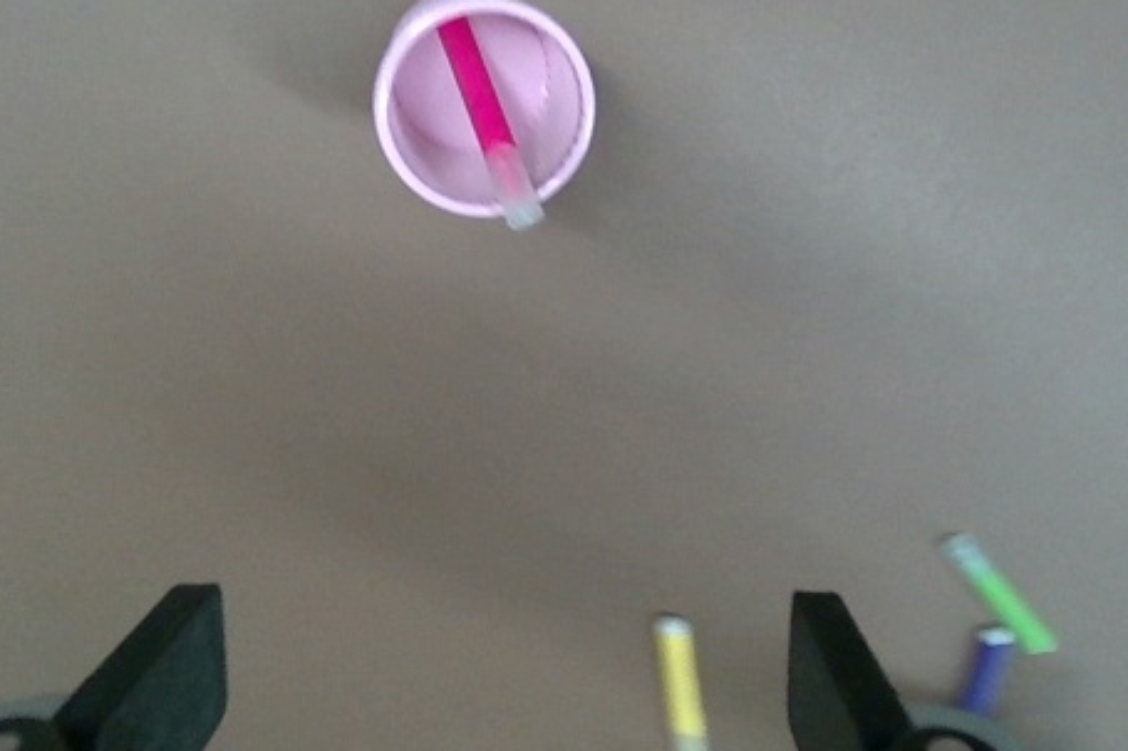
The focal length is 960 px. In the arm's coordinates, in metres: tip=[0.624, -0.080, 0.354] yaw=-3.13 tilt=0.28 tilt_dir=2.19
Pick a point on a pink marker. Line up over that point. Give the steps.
Pink marker: pixel (514, 187)
Spot straight below the gripper: (435, 195)
Error right in the image ≈ 0.030 m
Error up in the image ≈ 0.026 m
Image right, in the arm's axes = (cos(yaw), sin(yaw)) = (cos(-3.13), sin(-3.13)) = (-1.000, -0.012)
Image up, in the arm's axes = (-sin(yaw), cos(yaw)) = (0.012, -1.000)
Move = error right × image right + error up × image up = 0.030 × (-1.000, -0.012) + 0.026 × (0.012, -1.000) = (-0.030, -0.026) m
Goal = tip + move = (0.624, -0.080) + (-0.030, -0.026) = (0.594, -0.106) m
Length of the move = √((-0.030)² + (-0.026)²) = 0.040 m
Lined up before the move (within 0.02 m)? 0.040 ≥ 0.02, so no
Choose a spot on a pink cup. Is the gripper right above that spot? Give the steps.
Pink cup: pixel (541, 75)
Spot straight below the gripper: (435, 195)
Error right in the image ≈ 0.056 m
Error up in the image ≈ 0.060 m
Image right, in the arm's axes = (cos(yaw), sin(yaw)) = (cos(-3.13), sin(-3.13)) = (-1.000, -0.012)
Image up, in the arm's axes = (-sin(yaw), cos(yaw)) = (0.012, -1.000)
Move = error right × image right + error up × image up = 0.056 × (-1.000, -0.012) + 0.060 × (0.012, -1.000) = (-0.055, -0.061) m
Goal = tip + move = (0.624, -0.080) + (-0.055, -0.061) = (0.569, -0.141) m
Length of the move = √((-0.055)² + (-0.061)²) = 0.082 m
Lined up (within 0.02 m)? 0.082 ≥ 0.02, so no
